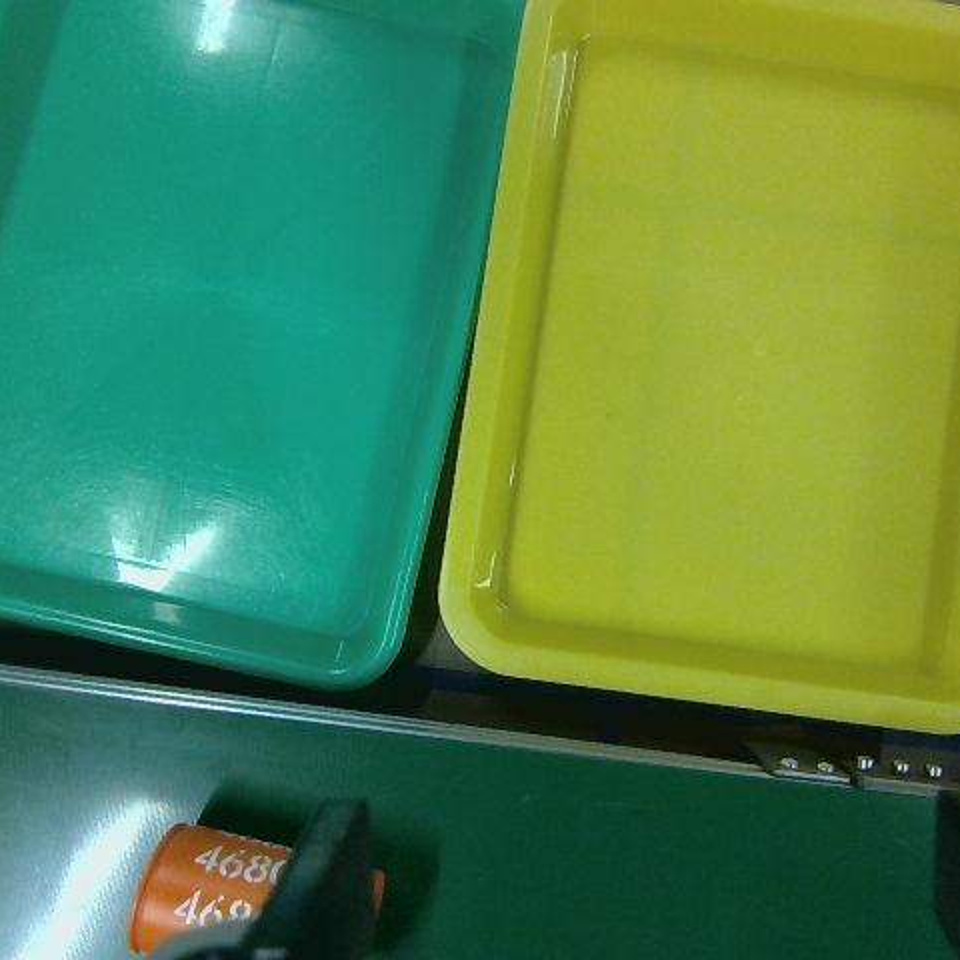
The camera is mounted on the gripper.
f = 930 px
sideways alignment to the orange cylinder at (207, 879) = 0.149 meters to the left
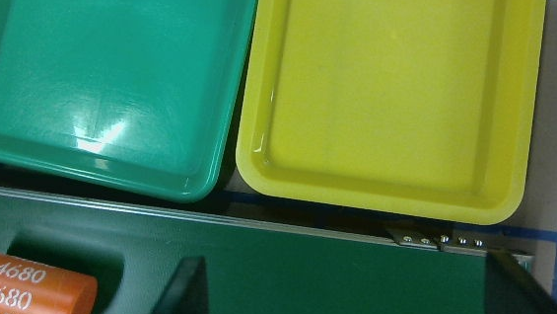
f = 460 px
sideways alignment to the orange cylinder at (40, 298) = 0.212 meters to the left
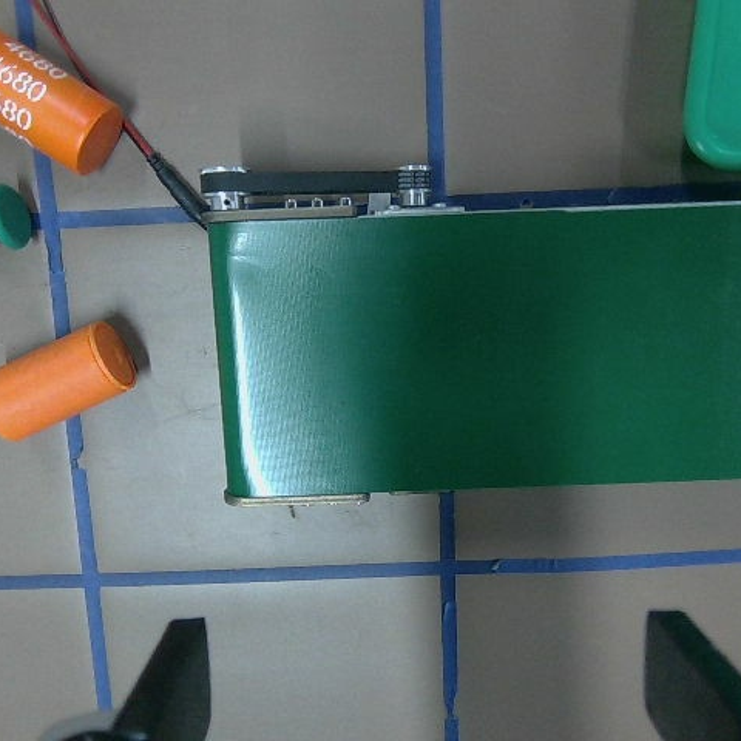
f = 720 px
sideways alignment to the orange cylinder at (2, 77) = 0.212 meters to the left
